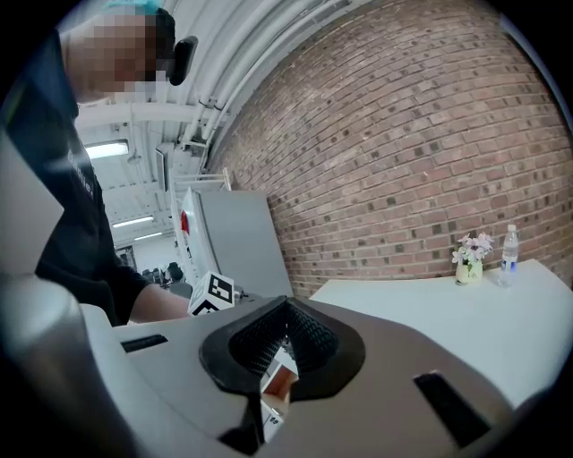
The photo places pixel (x=321, y=221) at a depth of 0.818 m.
Relative to the camera, pixel (x=217, y=237) sits at a depth of 0.708 m.
Comparing how far pixel (x=404, y=267) and pixel (x=314, y=258) are from the camera, the farther is pixel (x=314, y=258).
The camera is separated from pixel (x=381, y=208) by 0.579 m.
Depth comparison of pixel (x=319, y=276) and pixel (x=285, y=232): the farther is pixel (x=285, y=232).
